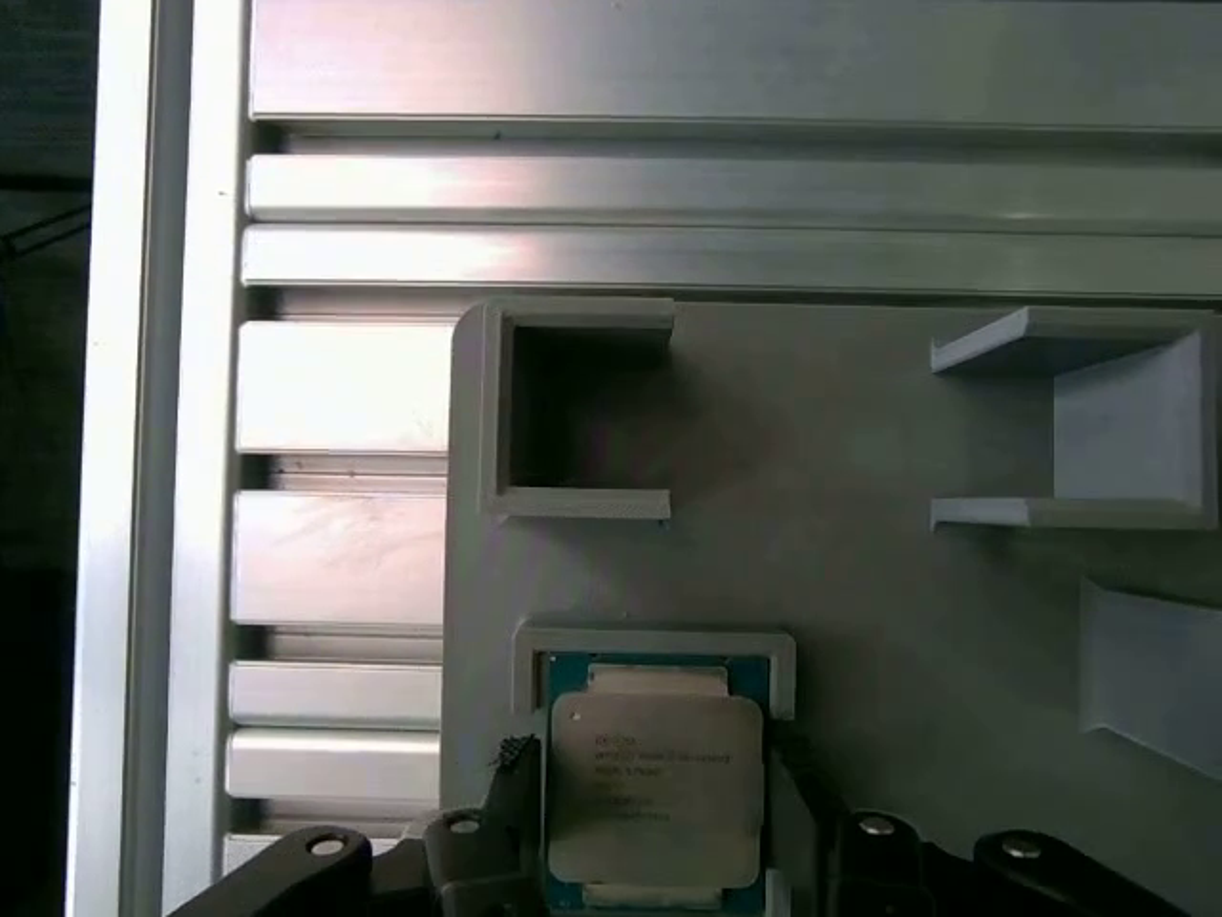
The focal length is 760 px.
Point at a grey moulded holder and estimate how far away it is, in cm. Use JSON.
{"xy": [1131, 371], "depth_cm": 14.2}
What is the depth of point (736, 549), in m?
0.168
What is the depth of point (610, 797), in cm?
15.0
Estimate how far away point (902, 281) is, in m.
0.176
